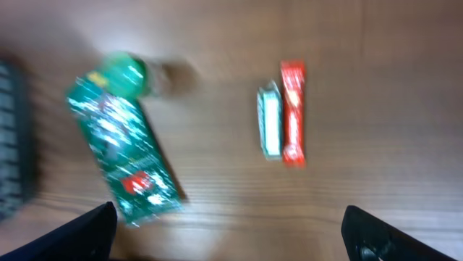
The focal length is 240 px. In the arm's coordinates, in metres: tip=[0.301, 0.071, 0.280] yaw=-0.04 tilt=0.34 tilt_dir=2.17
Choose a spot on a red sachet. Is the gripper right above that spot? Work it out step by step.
Red sachet: pixel (293, 68)
Spot straight below the gripper: (267, 127)
Offset right in the picture ≈ 0.035 m
Offset up in the picture ≈ 0.086 m
Picture right, in the arm's axes = (cos(yaw), sin(yaw)) = (cos(-0.04), sin(-0.04)) = (0.999, -0.040)
Picture up, in the arm's axes = (-sin(yaw), cos(yaw)) = (0.040, 0.999)
Move = offset right × picture right + offset up × picture up = 0.035 × (0.999, -0.040) + 0.086 × (0.040, 0.999) = (0.038, 0.085) m
Goal = tip + move = (0.301, 0.071) + (0.038, 0.085) = (0.339, 0.156) m
Length of the move = √(0.038² + 0.085²) = 0.093 m
Lined up (within 0.02 m)? 0.093 ≥ 0.02, so no
